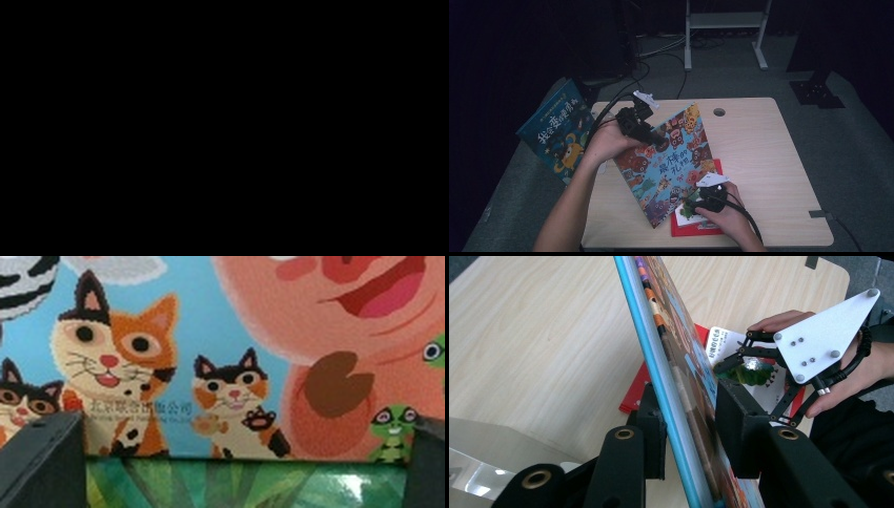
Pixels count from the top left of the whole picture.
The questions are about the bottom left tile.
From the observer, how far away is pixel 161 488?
0.093m

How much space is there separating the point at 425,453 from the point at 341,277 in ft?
0.119

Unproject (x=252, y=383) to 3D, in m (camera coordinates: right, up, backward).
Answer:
(0.006, 0.000, -0.086)

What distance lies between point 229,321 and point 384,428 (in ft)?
0.126

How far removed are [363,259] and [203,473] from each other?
0.051 meters

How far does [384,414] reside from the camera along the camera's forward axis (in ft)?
0.292

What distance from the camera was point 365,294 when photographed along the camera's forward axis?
0.078m

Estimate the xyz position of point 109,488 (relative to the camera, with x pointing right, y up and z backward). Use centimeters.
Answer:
(-2.4, -2.2, -9.2)

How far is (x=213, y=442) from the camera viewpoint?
0.093m

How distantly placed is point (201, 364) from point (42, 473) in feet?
0.111

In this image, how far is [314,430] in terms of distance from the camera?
9.1 cm

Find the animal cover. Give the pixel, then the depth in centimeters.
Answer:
(229, 281), 7.6 centimeters

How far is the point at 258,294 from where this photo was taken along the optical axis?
77mm

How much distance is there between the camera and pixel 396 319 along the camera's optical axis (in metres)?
0.080

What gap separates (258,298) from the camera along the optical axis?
78 millimetres

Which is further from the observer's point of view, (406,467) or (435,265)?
(406,467)
